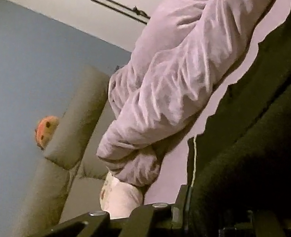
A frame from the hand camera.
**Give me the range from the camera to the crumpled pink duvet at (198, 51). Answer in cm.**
80.3 cm

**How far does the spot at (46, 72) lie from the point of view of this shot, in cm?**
236.3 cm

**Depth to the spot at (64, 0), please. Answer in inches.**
101.7 in

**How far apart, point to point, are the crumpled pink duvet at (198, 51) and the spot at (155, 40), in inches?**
15.5 in

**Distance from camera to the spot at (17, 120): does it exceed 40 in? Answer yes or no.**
yes

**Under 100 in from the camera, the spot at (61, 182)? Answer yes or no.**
yes

